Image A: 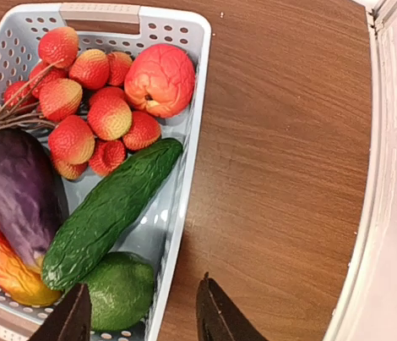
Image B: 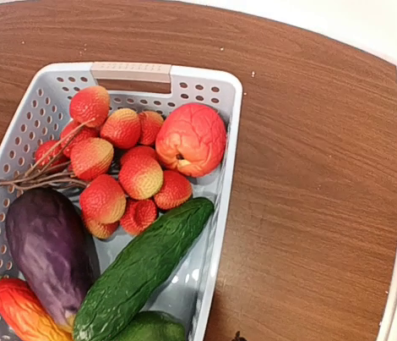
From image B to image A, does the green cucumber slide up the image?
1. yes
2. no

1

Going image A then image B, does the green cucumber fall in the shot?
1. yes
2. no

1

